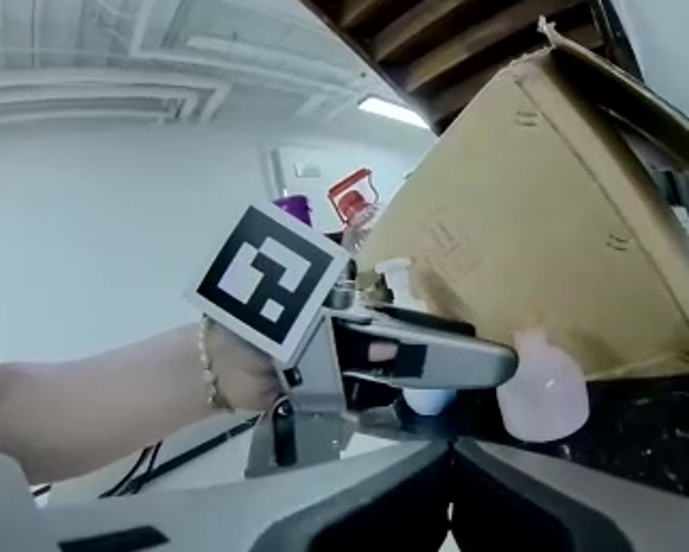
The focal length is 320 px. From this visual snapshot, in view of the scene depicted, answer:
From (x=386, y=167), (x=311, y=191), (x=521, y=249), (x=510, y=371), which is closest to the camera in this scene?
(x=510, y=371)

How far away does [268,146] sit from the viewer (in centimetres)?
287.9

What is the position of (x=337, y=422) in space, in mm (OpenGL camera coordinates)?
(-8, -86, -187)

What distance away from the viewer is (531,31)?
1337 millimetres

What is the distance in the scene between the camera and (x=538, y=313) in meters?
0.269

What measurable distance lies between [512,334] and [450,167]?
184 millimetres

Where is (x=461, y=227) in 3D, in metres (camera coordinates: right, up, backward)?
(0.111, 0.048, -0.298)

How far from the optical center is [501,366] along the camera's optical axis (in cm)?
16.9

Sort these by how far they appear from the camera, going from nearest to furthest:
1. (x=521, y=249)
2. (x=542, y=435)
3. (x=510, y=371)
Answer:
(x=510, y=371) < (x=542, y=435) < (x=521, y=249)

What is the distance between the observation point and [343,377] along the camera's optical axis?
7.44 inches

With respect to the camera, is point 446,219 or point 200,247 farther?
point 200,247

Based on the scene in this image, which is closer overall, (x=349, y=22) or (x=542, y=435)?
(x=542, y=435)

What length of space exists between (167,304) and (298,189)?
1.440 metres

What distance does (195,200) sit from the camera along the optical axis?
2.489 metres

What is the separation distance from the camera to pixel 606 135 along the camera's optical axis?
0.637ft

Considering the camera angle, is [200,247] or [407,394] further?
[200,247]

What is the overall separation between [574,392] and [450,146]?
0.791ft

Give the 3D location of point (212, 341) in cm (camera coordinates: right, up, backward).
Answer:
(-7.4, -3.5, -18.5)

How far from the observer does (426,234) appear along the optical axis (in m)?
0.335

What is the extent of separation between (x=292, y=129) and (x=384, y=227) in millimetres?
3011

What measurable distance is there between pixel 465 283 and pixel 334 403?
0.210 meters

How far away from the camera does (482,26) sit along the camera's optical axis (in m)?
1.447

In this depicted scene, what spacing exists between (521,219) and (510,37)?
1.874 m
